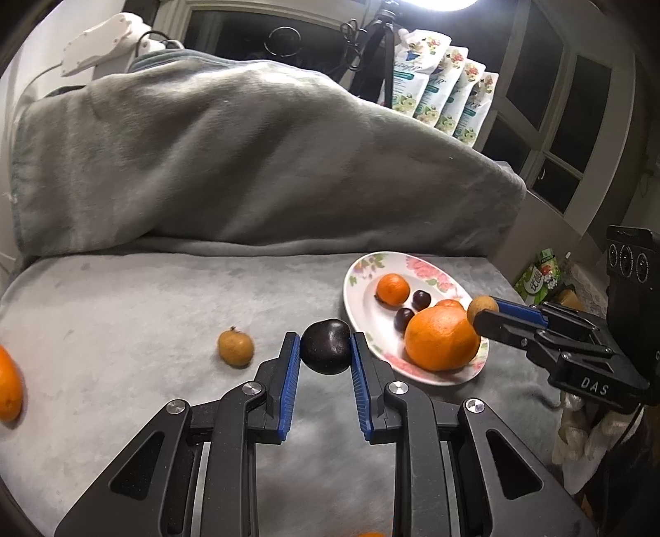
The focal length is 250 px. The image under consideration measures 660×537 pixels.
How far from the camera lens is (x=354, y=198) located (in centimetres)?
29.0

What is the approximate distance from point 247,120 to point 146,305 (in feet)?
0.635

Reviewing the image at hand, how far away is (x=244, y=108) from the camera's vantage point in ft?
0.607

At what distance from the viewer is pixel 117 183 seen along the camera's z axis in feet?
0.577

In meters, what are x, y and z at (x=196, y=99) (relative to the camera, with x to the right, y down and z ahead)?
(-0.111, -0.151, 0.160)

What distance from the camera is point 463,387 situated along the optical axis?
21.4 cm

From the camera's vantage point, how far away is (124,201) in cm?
18.6

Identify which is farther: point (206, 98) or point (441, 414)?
point (206, 98)

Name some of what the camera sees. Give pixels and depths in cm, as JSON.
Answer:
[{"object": "loquat", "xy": [235, 347], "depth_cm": 17.3}, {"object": "mandarin", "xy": [393, 289], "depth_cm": 26.0}, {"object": "dark plum", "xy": [326, 346], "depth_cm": 11.0}, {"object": "grey blanket", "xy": [144, 314], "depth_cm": 18.4}, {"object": "plate", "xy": [362, 305], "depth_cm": 24.9}]

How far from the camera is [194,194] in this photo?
8.73 inches

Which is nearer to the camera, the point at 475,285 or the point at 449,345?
the point at 449,345

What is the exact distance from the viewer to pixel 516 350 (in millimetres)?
274

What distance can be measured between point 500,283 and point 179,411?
50.9 centimetres

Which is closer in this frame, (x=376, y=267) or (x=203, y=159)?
(x=203, y=159)

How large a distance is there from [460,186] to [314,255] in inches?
9.71

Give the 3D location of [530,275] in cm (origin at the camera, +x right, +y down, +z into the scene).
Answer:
(67.1, 0.3, 63.1)

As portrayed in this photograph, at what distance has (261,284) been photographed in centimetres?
25.4

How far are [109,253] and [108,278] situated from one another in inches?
1.66
